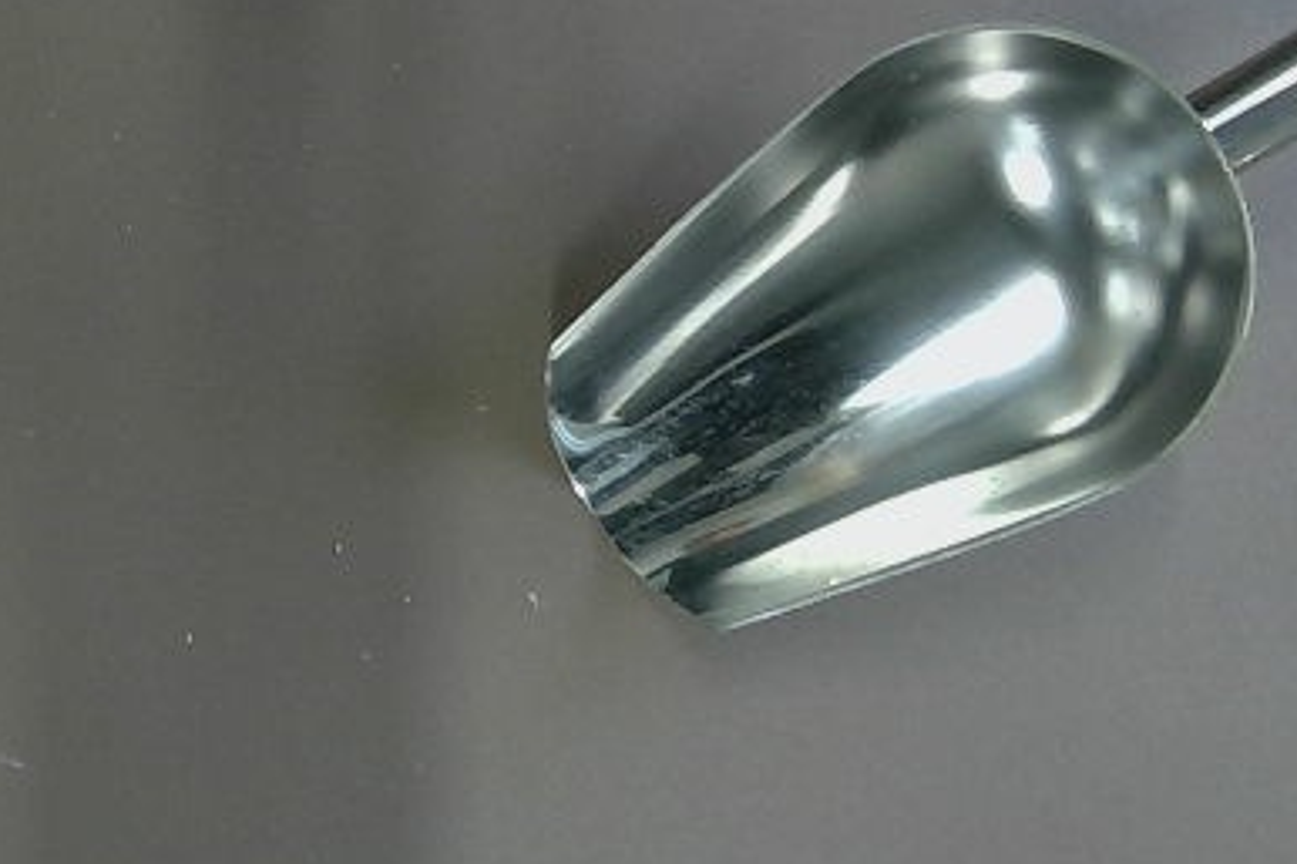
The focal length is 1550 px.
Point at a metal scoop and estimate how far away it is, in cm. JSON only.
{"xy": [966, 290], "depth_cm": 32.1}
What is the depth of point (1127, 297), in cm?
31.7
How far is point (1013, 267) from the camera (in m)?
0.321
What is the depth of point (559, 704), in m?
0.341
